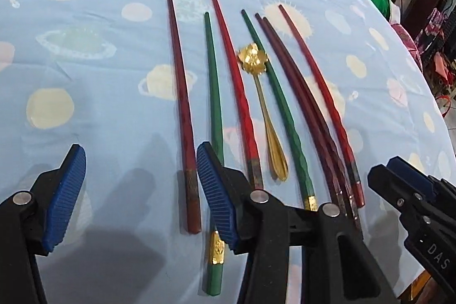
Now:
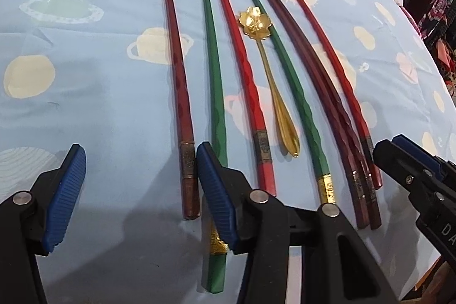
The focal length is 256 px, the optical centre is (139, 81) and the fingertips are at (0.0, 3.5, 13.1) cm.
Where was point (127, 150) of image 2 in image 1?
[137, 176]
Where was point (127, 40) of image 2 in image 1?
[138, 76]
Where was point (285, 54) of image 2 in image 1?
[279, 88]
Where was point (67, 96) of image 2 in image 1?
[85, 127]
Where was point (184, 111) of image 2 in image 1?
[188, 142]
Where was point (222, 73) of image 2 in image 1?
[222, 107]
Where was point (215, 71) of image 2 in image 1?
[215, 106]
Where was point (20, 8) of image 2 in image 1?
[37, 39]
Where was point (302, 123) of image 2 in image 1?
[291, 151]
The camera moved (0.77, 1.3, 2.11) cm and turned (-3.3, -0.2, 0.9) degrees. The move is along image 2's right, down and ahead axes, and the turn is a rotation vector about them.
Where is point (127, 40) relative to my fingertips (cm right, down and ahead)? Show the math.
Match in image 1: (138, 76)
Lens distortion: small
Corrected for the turn = (138, 76) rotated by (3.3, 0.2, -0.9) degrees = (139, 61)
Parallax in y = 61 − 40 = 21 px
Pixels from centre = 61 − 81 = -20 px
Depth = (focal length × move down − pixels from centre × move ahead) / parallax = (256 × 1.3 − (-20) × 2.11) / 21 = (332.8 − (-42.2)) / 21 = 375 / 21 = 17.9 cm
Right of the camera = (x − centre x) × depth / focal length = (127 − 139) × 17.9 / 256 = -0.8 cm
Down from the camera = (y − centre y) × depth / focal length = (40 − 81) × 17.9 / 256 = -2.9 cm
From the fingertips = (right, down, depth) − fingertips = (-0.8, -2.9, 17.9) − (0.0, 3.5, 13.1) = (-0.8, -6.4, 4.8) cm
Is that point where the fingertips would close? no
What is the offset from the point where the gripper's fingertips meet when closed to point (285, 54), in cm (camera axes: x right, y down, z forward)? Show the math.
Match in image 1: (279, 88)
Lens distortion: too large to triangulate
Estimated depth ≈ 16.8 cm
Right of the camera ≈ 10.9 cm
Down from the camera ≈ -2.0 cm
From the fingertips = (right, down, depth) − fingertips = (10.9, -2.0, 16.8) − (0.0, 3.5, 13.1) = (10.9, -5.5, 3.7) cm
Is that point where the fingertips would close? no
